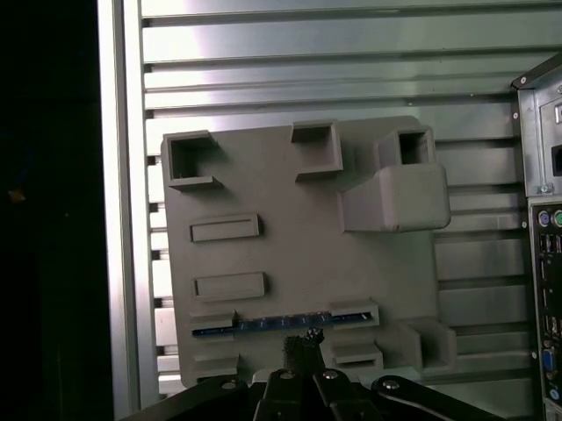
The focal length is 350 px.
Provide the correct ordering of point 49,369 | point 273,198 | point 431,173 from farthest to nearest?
point 49,369
point 273,198
point 431,173

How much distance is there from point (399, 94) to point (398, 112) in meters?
0.016

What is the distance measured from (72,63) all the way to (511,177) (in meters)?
1.228

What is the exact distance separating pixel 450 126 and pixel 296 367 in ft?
0.832

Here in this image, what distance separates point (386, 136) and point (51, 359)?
119.8 centimetres

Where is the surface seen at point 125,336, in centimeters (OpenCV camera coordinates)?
(-12.8, 10.0, 28.6)

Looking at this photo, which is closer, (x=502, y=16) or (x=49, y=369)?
(x=502, y=16)

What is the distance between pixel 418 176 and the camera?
0.488 feet

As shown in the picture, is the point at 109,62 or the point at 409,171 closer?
the point at 409,171

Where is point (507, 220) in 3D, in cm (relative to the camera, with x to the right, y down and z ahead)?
(19.5, 0.5, 29.6)

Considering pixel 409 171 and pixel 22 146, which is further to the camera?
pixel 22 146

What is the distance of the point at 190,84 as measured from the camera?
0.295 meters

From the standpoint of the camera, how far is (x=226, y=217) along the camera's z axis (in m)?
0.273

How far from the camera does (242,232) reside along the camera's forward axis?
0.274 m

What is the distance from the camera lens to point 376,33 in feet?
0.977

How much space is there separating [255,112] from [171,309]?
0.178 m

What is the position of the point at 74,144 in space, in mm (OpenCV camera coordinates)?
(-634, -219, 1064)

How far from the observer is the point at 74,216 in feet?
3.471

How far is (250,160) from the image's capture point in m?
0.285

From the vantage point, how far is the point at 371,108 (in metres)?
0.296

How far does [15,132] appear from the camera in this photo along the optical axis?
1065mm

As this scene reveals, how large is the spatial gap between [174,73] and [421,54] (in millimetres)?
213

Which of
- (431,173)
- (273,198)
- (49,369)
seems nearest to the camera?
(431,173)
